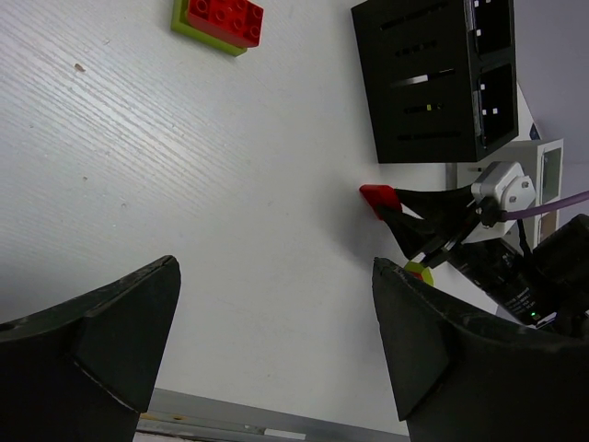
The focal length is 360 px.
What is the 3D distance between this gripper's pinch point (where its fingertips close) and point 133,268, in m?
0.197

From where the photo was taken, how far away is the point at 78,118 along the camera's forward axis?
264 mm

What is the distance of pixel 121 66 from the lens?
0.277m

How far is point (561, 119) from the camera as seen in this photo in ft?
2.474

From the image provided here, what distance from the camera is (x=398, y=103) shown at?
0.419 meters

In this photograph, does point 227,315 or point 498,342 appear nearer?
point 498,342

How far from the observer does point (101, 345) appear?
0.088 m

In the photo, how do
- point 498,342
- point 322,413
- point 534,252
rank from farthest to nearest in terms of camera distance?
1. point 322,413
2. point 534,252
3. point 498,342

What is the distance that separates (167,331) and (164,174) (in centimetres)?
20.3

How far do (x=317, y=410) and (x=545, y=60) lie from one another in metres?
0.711

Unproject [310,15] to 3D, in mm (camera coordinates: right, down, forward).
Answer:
(25, -223, 383)

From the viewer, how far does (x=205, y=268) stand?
0.342 metres

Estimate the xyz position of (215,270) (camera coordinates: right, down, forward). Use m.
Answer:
(-0.069, 0.044, 0.349)

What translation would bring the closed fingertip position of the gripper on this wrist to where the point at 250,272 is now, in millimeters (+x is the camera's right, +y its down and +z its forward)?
(-33, 32, 224)

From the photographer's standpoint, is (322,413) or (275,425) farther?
(322,413)

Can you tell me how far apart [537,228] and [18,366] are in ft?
1.961

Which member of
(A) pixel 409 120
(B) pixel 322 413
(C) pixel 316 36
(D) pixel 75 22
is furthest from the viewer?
(B) pixel 322 413

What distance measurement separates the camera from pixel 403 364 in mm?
108

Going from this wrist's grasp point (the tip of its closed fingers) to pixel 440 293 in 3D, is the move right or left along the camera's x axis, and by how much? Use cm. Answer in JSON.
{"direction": "right", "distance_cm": 4.9}

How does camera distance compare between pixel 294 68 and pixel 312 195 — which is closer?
pixel 294 68

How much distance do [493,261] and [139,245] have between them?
0.343 meters

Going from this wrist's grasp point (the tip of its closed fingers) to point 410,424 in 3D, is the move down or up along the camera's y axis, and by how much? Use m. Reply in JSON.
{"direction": "down", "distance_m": 0.040}

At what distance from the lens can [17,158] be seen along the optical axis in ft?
0.803

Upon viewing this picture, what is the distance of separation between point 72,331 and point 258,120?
12.16 inches

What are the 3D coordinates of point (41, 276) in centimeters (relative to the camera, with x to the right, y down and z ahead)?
(-18.0, 3.8, 26.2)

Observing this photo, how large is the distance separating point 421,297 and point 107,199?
260mm

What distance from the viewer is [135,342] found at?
0.351 ft
